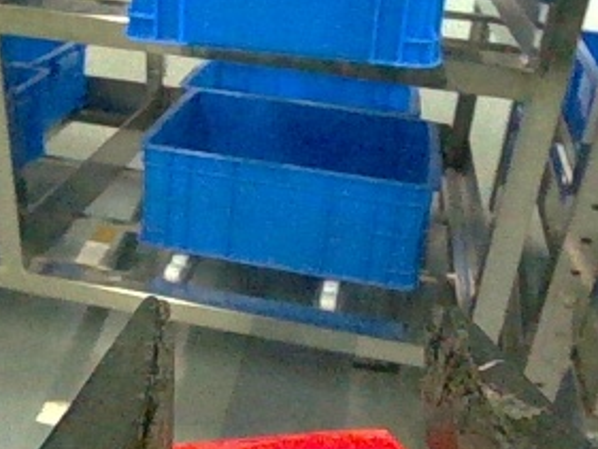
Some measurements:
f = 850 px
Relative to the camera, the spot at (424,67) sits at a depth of eighty-three centimetres.
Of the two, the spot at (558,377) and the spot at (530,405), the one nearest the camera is the spot at (530,405).
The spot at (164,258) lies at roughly one hundred forty-three centimetres from the camera.
